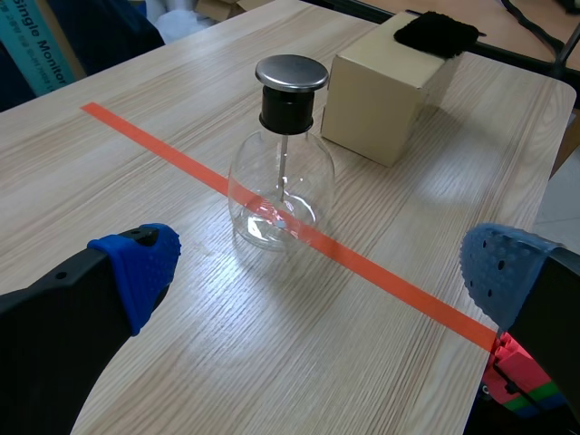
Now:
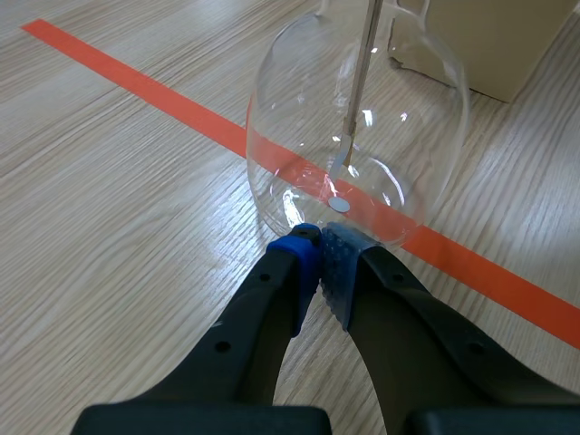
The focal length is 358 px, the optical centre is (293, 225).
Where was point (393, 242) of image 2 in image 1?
[308, 244]
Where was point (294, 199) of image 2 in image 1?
[254, 221]
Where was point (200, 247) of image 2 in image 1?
[200, 245]
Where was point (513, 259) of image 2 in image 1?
[372, 254]
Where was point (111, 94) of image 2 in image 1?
[144, 155]
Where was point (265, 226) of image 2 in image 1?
[237, 234]
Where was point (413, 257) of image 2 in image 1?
[317, 252]
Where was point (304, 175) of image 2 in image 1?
[261, 207]
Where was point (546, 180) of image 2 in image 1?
[400, 213]
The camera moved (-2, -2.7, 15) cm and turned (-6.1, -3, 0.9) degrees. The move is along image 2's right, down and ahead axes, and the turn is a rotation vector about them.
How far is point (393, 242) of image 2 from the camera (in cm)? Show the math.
Same point in image 1: (308, 244)
Lens distortion: small
Corrected for the turn = (308, 244) rotated by (6.1, 3, -0.9) degrees = (327, 205)
Shift in x = 327 - 393 = -66 px
Pixels from centre = 327 - 293 = 34 px
Depth = (focal length · move right - pixels from centre · move ahead) / shift = (358 · (-2) - 34 · 15) / (-66) = (-716 - 510) / (-66) = -1226 / (-66) = 18.6 cm
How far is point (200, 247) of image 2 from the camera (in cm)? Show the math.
Same point in image 1: (200, 245)
Lens distortion: small
Corrected for the turn = (200, 245) rotated by (6.1, 3, -0.9) degrees = (220, 208)
Shift in y = 208 - 247 = -39 px
Pixels from centre = 208 - 225 = -17 px
Depth = (focal length · move down - pixels from centre · move ahead) / shift = (358 · (-2.7) - (-17) · 15) / (-39) = (-966.6 - (-255)) / (-39) = -711.6 / (-39) = 18.2 cm
